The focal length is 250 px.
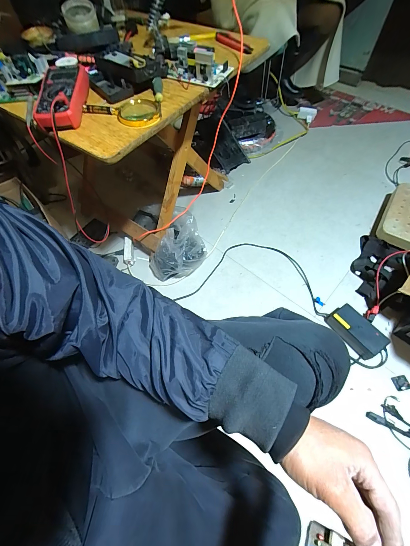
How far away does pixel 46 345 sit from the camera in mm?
248

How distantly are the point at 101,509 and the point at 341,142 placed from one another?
64.09 inches

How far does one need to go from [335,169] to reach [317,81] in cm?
68.4

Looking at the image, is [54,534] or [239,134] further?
[239,134]

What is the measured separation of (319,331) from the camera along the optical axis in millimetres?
339

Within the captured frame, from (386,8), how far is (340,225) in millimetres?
1280

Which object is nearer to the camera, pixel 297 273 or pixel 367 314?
pixel 367 314

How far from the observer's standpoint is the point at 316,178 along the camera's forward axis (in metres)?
1.208

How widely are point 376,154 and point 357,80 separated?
0.662 metres

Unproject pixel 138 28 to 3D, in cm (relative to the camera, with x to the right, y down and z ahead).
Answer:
(-19.3, -70.7, 73.0)

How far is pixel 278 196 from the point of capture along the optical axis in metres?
1.158

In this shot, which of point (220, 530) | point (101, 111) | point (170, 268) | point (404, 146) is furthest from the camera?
point (404, 146)

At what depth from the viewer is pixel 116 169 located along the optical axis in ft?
4.085

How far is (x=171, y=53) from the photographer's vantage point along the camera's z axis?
67.2cm

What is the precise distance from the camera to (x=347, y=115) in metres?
1.426

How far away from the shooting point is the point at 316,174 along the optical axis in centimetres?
121.9

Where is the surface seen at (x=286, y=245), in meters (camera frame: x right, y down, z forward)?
(0.329, -0.110, 1.027)

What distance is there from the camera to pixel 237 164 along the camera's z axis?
1.235 m

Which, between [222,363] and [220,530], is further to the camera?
[220,530]

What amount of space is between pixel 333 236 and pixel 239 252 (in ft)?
1.274

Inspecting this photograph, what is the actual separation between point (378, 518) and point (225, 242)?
897mm

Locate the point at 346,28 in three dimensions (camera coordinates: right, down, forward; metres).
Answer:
(0.720, -1.251, 1.294)

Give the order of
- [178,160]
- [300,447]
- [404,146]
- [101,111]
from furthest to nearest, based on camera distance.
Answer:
1. [404,146]
2. [178,160]
3. [101,111]
4. [300,447]
